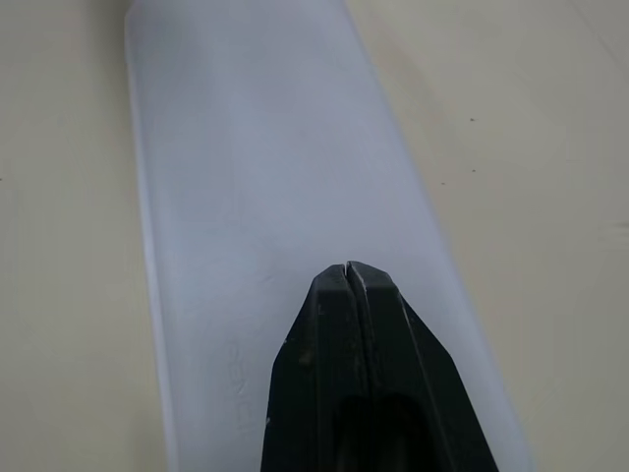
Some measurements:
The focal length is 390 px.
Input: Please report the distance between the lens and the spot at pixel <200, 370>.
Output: Approximately 9cm.
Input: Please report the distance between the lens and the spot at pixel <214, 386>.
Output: Approximately 9cm.
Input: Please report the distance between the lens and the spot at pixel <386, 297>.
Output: Approximately 7cm.
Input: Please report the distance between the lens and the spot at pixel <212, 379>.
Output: Approximately 9cm.
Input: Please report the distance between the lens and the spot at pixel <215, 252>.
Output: Approximately 10cm.
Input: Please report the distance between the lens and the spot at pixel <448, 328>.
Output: Approximately 10cm.
